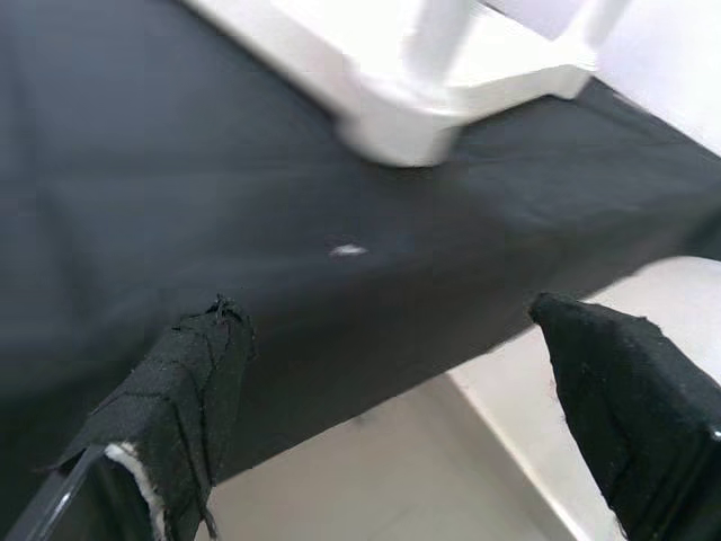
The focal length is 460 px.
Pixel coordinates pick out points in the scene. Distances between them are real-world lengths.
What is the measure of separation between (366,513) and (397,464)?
97mm

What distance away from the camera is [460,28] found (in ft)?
0.782

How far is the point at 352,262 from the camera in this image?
0.194 meters

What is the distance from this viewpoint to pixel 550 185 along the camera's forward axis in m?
0.310

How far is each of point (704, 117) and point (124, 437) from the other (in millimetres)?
648

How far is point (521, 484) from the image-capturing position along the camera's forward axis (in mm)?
860

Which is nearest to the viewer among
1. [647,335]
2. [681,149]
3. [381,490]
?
[647,335]

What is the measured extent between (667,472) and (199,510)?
7.1 centimetres

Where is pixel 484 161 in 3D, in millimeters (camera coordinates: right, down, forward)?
(78, -70, 303)

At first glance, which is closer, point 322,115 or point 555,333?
point 555,333

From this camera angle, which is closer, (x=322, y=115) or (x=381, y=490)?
(x=322, y=115)

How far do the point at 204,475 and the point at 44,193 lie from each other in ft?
0.461

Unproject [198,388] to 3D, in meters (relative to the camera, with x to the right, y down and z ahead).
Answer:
(-0.027, 0.020, 0.074)

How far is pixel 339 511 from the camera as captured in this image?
2.558 ft

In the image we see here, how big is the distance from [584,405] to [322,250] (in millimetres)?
127

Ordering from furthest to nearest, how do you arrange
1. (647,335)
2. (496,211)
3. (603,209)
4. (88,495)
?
(603,209)
(496,211)
(647,335)
(88,495)

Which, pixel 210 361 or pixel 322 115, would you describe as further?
pixel 322 115

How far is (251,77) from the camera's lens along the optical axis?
0.905 feet

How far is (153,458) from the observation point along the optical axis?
0.062m

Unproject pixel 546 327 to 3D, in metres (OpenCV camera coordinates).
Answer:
(0.039, 0.013, 0.099)

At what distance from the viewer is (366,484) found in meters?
0.807

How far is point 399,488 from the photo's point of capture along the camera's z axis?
816mm
